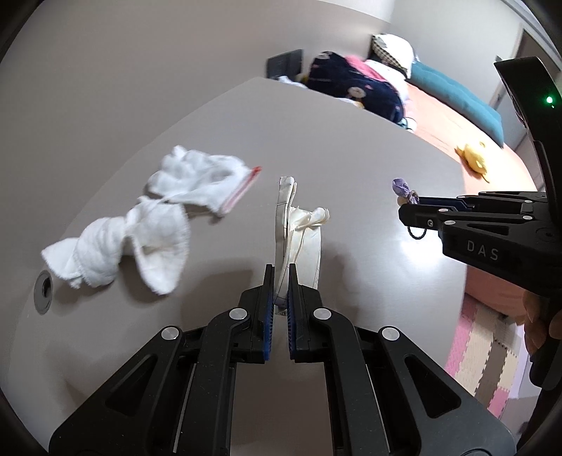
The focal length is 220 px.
how far away is the desk @ (224,122) from the camera in this shot
Report lengths in mm. Leave out the unit. Answer: 315
Find out if the surface at (329,321) is farther than 30 mm from the camera
Answer yes or no. Answer: yes
hey which is further back, the surface at (203,218) or the surface at (239,138) Answer: surface at (239,138)
Is the surface at (300,172) or the surface at (297,109) the nearer one? Answer: surface at (300,172)
I need to know: is the surface at (442,102) over 3000 mm from the camera? Answer yes or no. Answer: no
Straight-line distance, the surface at (442,102) to the desk @ (224,122)? Report lengths in mm. Leave out the unit. Answer: 1888
